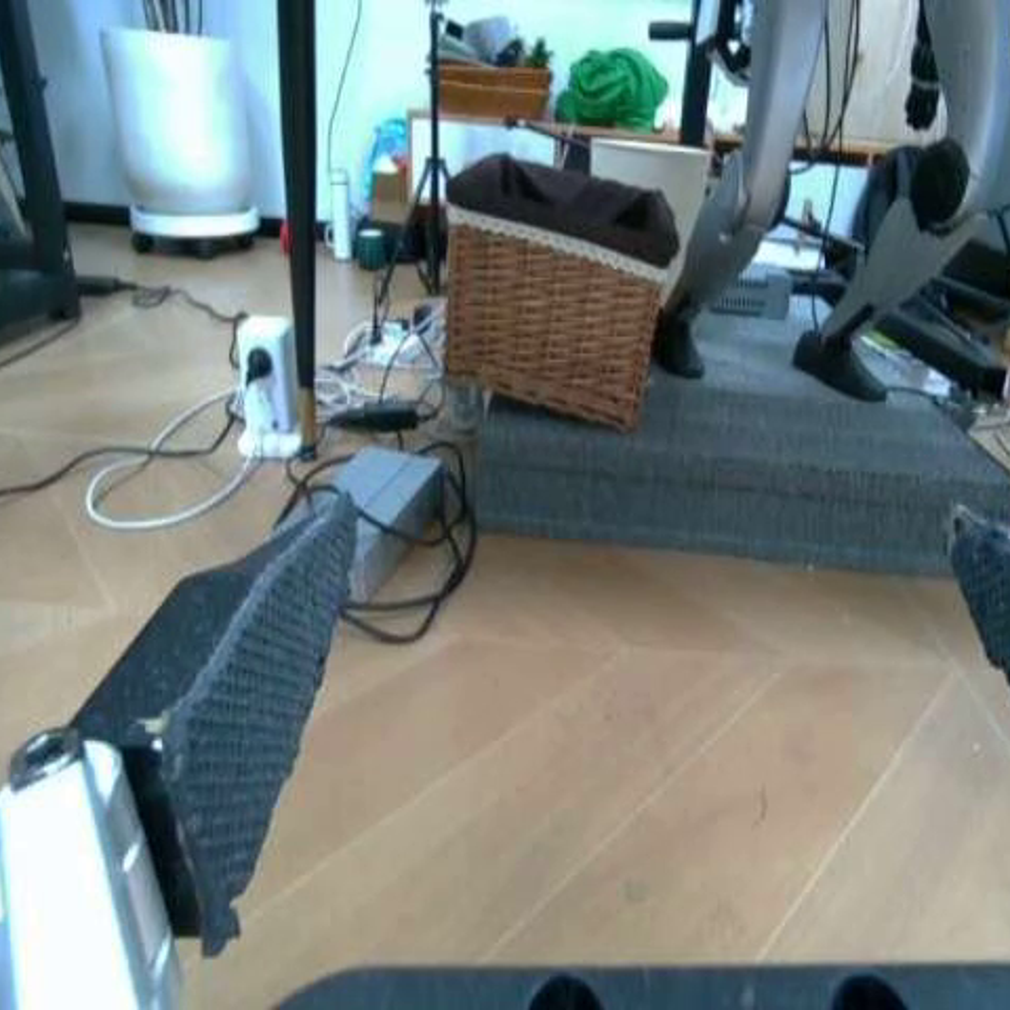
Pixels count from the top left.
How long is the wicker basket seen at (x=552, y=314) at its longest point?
It comes to about 28.3 centimeters.
